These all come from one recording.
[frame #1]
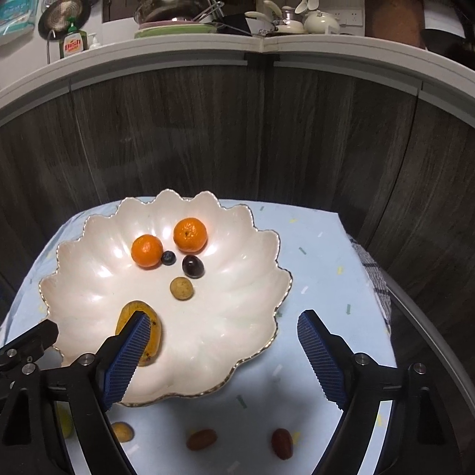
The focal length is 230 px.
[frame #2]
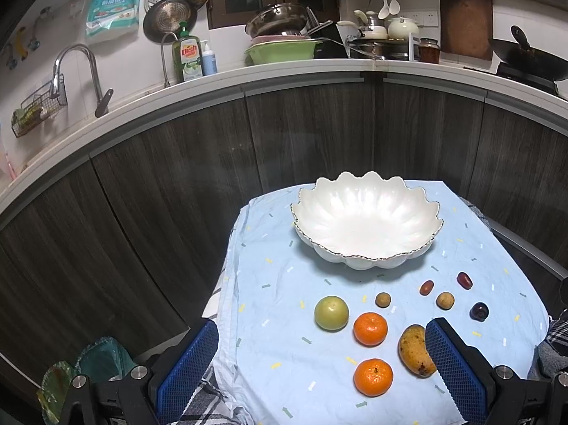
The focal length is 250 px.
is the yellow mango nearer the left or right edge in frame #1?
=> Left.
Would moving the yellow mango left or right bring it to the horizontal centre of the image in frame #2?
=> Left.
